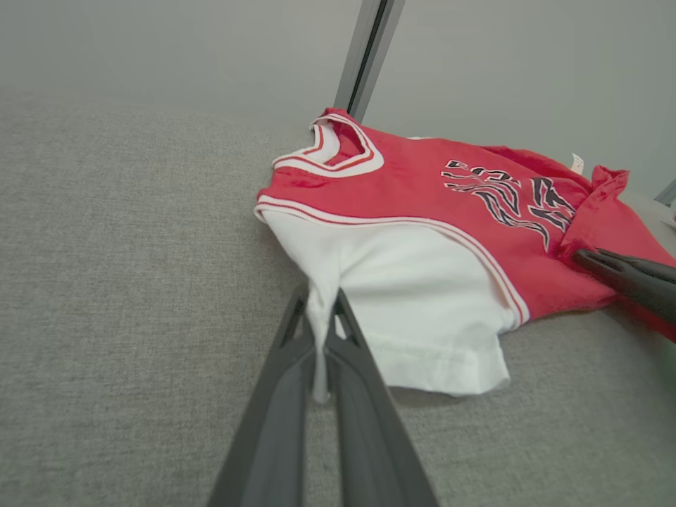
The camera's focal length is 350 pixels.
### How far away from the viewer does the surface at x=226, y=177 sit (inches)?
8.8 inches

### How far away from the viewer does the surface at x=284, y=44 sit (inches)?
22.4 inches

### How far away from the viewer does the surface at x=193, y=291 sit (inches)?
5.9 inches

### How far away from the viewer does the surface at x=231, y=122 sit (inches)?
11.7 inches

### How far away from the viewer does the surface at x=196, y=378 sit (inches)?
4.9 inches

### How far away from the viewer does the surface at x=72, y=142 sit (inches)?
8.3 inches

